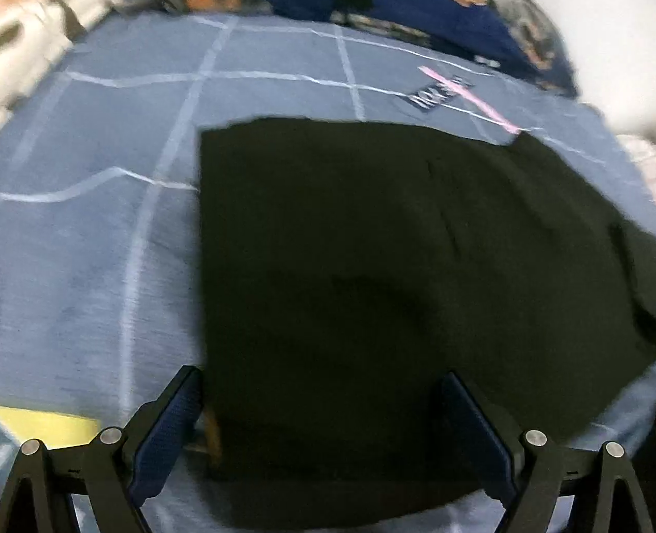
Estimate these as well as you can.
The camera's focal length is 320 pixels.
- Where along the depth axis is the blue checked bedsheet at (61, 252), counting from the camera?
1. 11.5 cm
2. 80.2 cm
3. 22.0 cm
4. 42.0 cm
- 1.
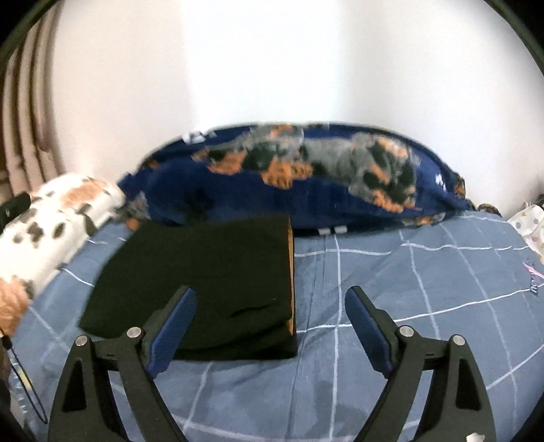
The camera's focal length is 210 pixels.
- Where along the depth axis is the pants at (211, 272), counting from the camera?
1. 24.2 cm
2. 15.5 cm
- 1.
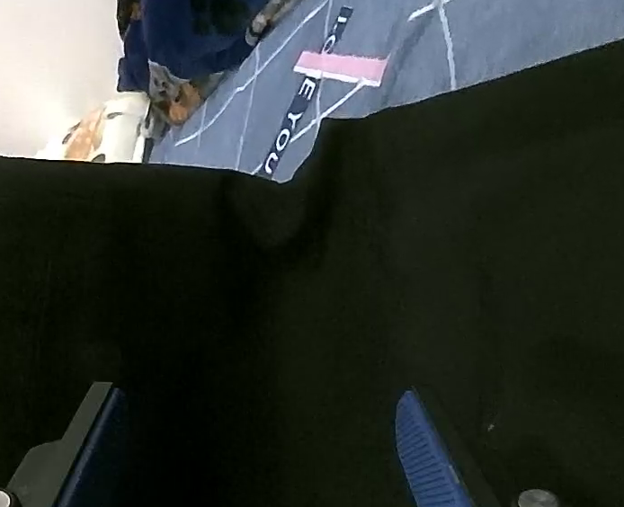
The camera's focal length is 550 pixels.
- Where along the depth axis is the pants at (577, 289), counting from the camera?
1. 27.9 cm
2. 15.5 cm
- 2.
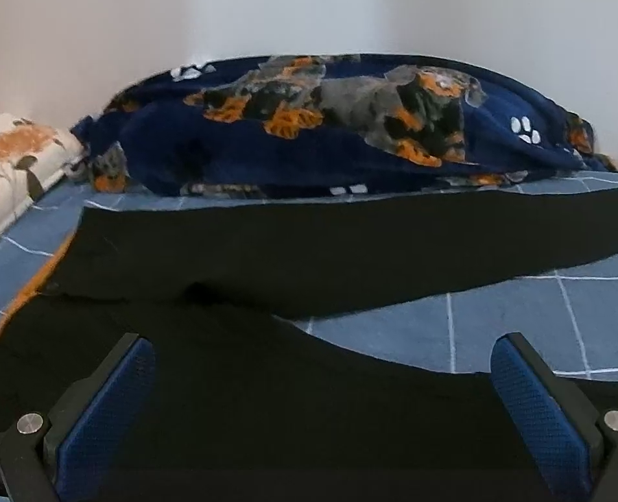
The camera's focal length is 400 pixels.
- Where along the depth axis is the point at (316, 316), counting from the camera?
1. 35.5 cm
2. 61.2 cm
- 1.
